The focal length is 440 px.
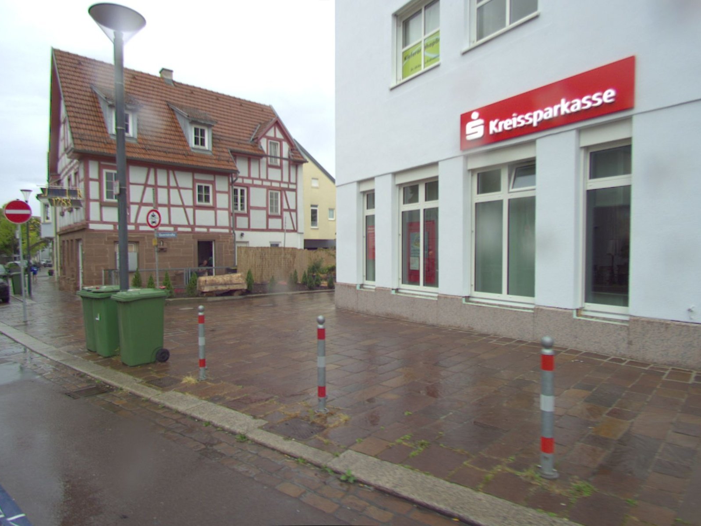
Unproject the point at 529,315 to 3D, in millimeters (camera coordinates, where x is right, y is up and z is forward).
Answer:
(2856, -823, 7196)

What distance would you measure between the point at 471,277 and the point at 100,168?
1524 centimetres

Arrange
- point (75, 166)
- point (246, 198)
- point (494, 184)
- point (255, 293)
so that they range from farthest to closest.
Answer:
point (246, 198)
point (75, 166)
point (255, 293)
point (494, 184)

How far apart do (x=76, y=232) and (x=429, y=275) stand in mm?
15930

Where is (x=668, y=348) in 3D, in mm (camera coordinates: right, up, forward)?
(3918, -1028, 5626)

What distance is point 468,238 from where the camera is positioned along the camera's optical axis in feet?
27.5

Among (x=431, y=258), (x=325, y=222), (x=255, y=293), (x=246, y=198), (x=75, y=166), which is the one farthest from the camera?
(x=325, y=222)

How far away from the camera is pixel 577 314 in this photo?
658cm

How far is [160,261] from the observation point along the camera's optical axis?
18.5 meters

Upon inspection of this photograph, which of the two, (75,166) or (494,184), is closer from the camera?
(494,184)

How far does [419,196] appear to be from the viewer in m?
10.1

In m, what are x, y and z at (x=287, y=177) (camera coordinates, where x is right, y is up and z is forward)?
(-3.60, 4.71, 24.72)

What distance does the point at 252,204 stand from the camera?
75.7ft

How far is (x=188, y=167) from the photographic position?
1917 cm

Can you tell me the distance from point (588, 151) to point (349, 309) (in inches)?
260

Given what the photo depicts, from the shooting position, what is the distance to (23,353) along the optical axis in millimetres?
7003

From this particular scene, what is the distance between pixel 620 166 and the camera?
653 cm

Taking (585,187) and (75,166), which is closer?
(585,187)

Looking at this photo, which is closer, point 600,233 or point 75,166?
point 600,233

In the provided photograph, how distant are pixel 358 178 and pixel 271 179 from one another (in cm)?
1379

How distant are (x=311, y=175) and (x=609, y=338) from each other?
111 feet

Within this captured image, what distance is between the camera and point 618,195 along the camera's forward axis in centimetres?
664

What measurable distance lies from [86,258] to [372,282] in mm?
12045
